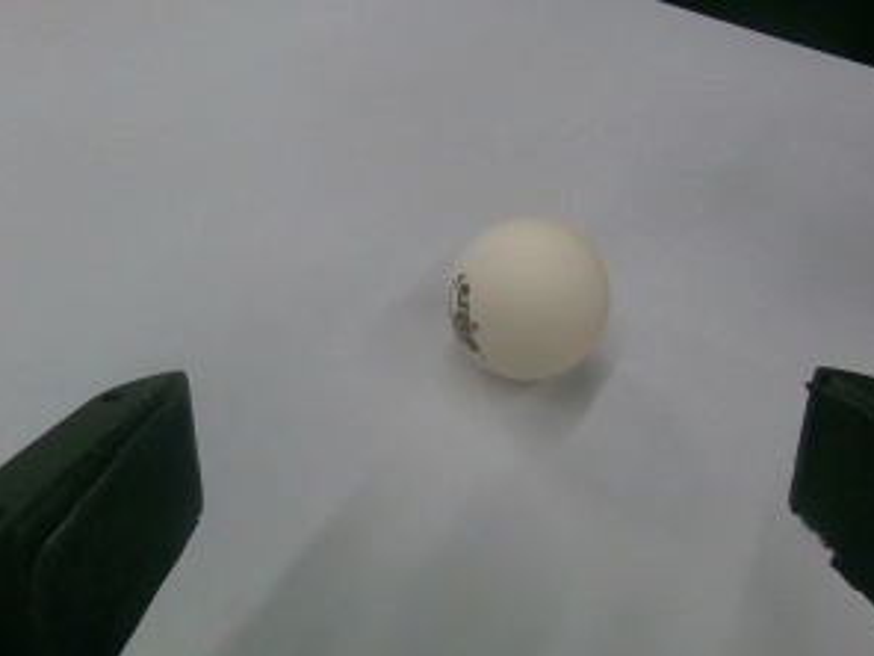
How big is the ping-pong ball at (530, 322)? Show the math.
Actual size ≈ 3.8 cm
Edge pixels: (530, 220), (530, 379)
Apparent size = 379 - 220 = 159 px
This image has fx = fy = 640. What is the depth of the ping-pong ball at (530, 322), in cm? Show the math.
Depth = focal length · actual size / apparent size = 640 · 3.8 / 159 = 15.3 cm
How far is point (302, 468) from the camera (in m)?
0.145
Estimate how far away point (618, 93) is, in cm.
29.7
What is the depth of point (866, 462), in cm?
7.1
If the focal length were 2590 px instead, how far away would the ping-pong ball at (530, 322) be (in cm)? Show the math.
Depth = focal length · actual size / apparent size = 2590 · 3.8 / 159 = 61.9 cm
